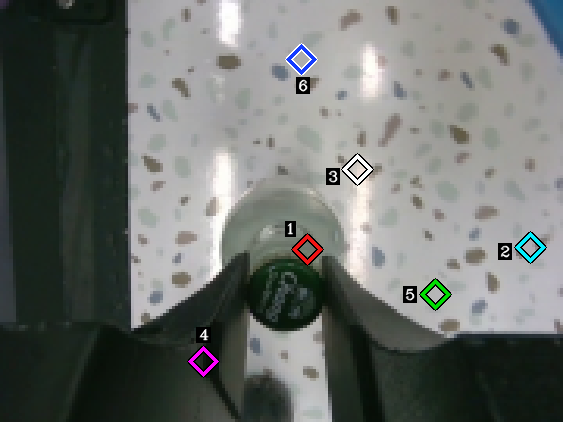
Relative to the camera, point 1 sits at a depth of 14.0 centimeters.
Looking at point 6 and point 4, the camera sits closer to point 4.
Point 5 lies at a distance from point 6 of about 24.5 centimeters.
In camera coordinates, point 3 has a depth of 32.2 centimeters.
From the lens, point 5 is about 33.2 centimeters away.
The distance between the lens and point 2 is 32.0 centimeters.
